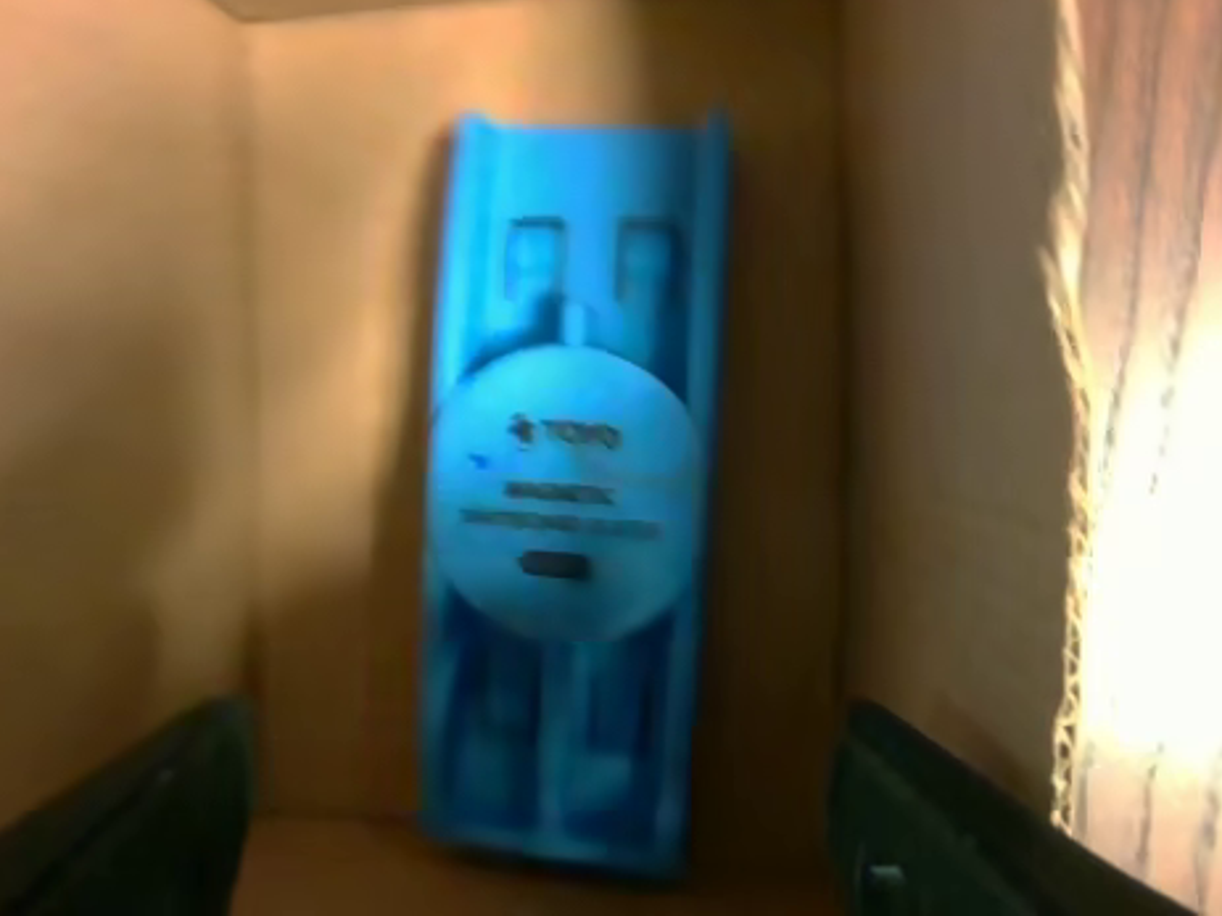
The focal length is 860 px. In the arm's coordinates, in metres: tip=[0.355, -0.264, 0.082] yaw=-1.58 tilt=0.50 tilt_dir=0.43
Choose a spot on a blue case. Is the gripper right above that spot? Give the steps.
Blue case: at (571, 494)
Spot straight below the gripper: (599, 628)
Gap right in the image ≈ -0.005 m
Gap up in the image ≈ 0.024 m
Image right, in the arm's axes = (cos(yaw), sin(yaw)) = (cos(-1.58), sin(-1.58)) = (-0.009, -1.000)
Image up, in the arm's axes = (-sin(yaw), cos(yaw)) = (1.000, -0.009)
Move = gap right × image right + gap up × image up = -0.005 × (-0.009, -1.000) + 0.024 × (1.000, -0.009) = (0.024, 0.005) m
Target = tip + move = (0.355, -0.264) + (0.024, 0.005) = (0.379, -0.259) m
Length of the move = √(0.024² + 0.005²) = 0.025 m
Lined up (within 0.02 m)? 0.025 ≥ 0.02, so no
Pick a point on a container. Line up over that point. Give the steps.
Container: at (22, 362)
Spot straight below the gripper: (599, 628)
Gap right in the image ≈ -0.086 m
Gap up in the image ≈ 0.045 m
Image right, in the arm's axes = (cos(yaw), sin(yaw)) = (cos(-1.58), sin(-1.58)) = (-0.009, -1.000)
Image up, in the arm's axes = (-sin(yaw), cos(yaw)) = (1.000, -0.009)
Move = gap right × image right + gap up × image up = -0.086 × (-0.009, -1.000) + 0.045 × (1.000, -0.009) = (0.046, 0.086) m
Target = tip + move = (0.355, -0.264) + (0.046, 0.086) = (0.401, -0.178) m
Length of the move = √(0.046² + 0.086²) = 0.098 m
Lined up before the move (within 0.02 m)? 0.098 ≥ 0.02, so no
